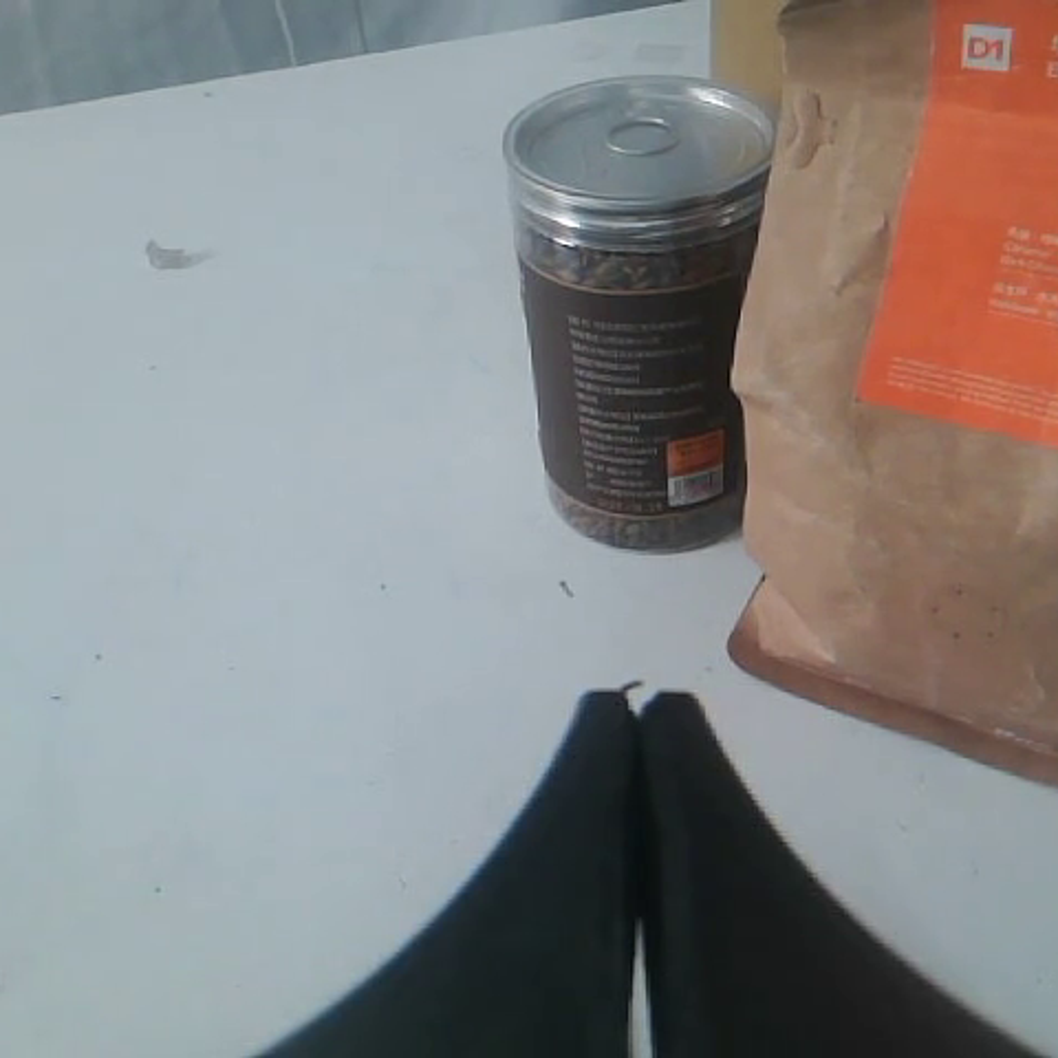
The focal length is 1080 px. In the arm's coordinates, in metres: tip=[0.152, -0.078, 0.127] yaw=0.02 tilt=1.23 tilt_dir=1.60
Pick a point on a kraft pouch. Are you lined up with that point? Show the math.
Kraft pouch: at (1023, 378)
Going straight down, the gripper lands: below the picture
Gap right in the picture ≈ 0.076 m
Gap up in the picture ≈ 0.108 m
Picture right, in the arm's axes = (cos(yaw), sin(yaw)) = (cos(0.02), sin(0.02)) = (1.000, 0.020)
Picture up, in the arm's axes = (-sin(yaw), cos(yaw)) = (-0.020, 1.000)
Move = gap right × picture right + gap up × picture up = 0.076 × (1.000, 0.020) + 0.108 × (-0.020, 1.000) = (0.074, 0.110) m
Target = tip + move = (0.152, -0.078) + (0.074, 0.110) = (0.226, 0.032) m
Length of the move = √(0.074² + 0.110²) = 0.133 m
Lined up (within 0.02 m)? 0.133 ≥ 0.02, so no
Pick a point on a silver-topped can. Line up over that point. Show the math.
Silver-topped can: at (640, 309)
Going straight down, the gripper lands: below the picture
Gap right in the picture ≈ 0.000 m
Gap up in the picture ≈ 0.164 m
Picture right, in the arm's axes = (cos(yaw), sin(yaw)) = (cos(0.02), sin(0.02)) = (1.000, 0.020)
Picture up, in the arm's axes = (-sin(yaw), cos(yaw)) = (-0.020, 1.000)
Move = gap right × picture right + gap up × picture up = 0.000 × (1.000, 0.020) + 0.164 × (-0.020, 1.000) = (-0.003, 0.164) m
Target = tip + move = (0.152, -0.078) + (-0.003, 0.164) = (0.149, 0.086) m
Length of the move = √((-0.003)² + 0.164²) = 0.164 m
Lined up to begin with (within 0.02 m)? 0.164 ≥ 0.02, so no
